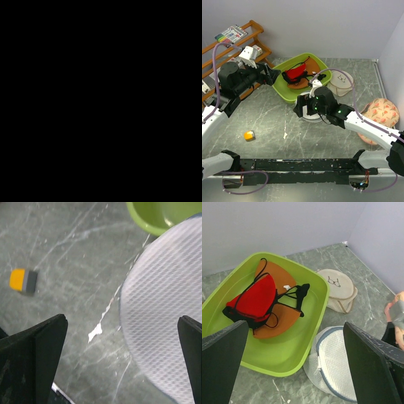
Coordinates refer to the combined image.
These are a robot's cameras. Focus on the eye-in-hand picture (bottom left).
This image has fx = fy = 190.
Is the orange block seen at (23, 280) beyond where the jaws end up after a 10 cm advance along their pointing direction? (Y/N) Y
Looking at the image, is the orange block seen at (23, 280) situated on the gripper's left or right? left
